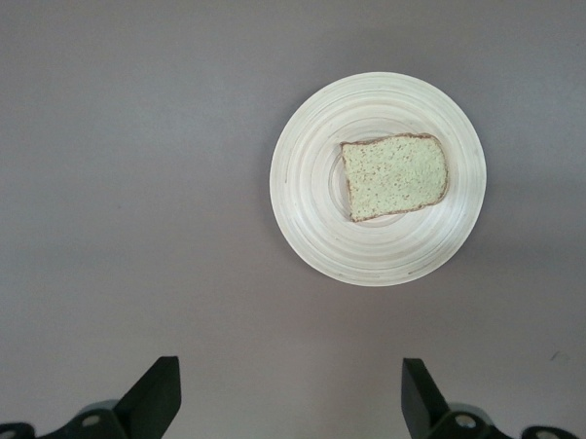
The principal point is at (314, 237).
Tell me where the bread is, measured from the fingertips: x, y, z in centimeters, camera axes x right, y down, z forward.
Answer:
(12.7, -15.2, 37.4)
